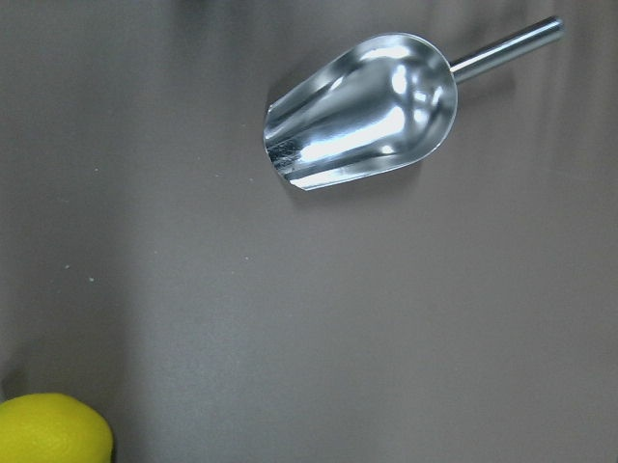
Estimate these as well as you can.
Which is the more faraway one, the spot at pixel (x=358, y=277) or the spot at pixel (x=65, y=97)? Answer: I'd go with the spot at pixel (x=358, y=277).
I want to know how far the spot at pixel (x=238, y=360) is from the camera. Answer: 36.7 cm or so.
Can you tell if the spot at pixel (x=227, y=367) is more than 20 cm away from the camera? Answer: Yes.
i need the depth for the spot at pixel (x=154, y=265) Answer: Roughly 34.6 cm.
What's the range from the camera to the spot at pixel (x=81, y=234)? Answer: Its depth is about 33.4 cm.
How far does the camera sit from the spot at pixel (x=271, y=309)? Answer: Close to 36.8 cm.
